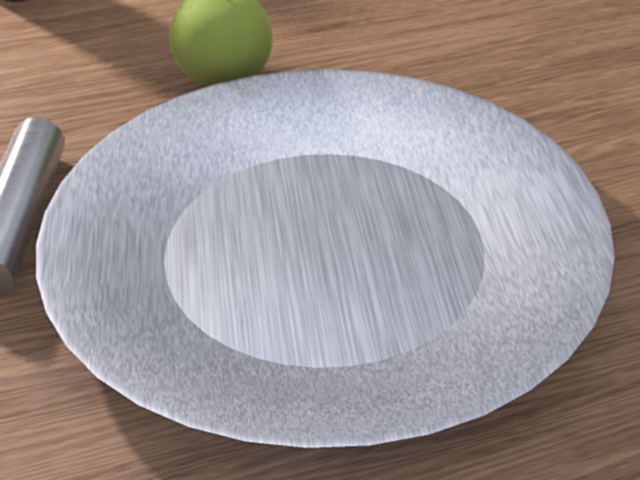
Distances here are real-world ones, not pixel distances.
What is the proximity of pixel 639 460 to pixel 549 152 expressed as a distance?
0.582ft

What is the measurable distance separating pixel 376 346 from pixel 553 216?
0.378 feet

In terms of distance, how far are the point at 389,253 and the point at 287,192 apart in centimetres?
7.0

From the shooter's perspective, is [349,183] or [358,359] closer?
[358,359]

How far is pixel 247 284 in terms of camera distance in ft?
1.54

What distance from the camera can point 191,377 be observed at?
414mm

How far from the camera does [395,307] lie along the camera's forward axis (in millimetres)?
457

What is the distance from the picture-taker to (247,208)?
1.679 feet

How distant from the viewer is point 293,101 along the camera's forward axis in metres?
0.56

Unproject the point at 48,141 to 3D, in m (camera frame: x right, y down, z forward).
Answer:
(-0.142, -0.051, 0.527)

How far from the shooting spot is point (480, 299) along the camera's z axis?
0.46m

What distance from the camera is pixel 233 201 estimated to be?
51.6 centimetres

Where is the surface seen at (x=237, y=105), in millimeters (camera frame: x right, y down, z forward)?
(-46, -75, 559)

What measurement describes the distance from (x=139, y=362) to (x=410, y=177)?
186 mm

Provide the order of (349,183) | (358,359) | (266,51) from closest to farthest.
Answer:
(358,359) < (349,183) < (266,51)

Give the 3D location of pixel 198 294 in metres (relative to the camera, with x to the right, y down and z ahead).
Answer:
(-0.056, 0.025, 0.465)

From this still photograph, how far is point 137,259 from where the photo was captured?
47.8 centimetres

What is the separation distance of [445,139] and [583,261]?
4.65 inches

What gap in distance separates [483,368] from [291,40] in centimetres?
30.7

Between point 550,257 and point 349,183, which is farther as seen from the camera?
point 349,183

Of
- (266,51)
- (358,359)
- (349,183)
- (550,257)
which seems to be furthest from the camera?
(266,51)

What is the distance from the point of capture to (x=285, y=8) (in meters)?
0.68
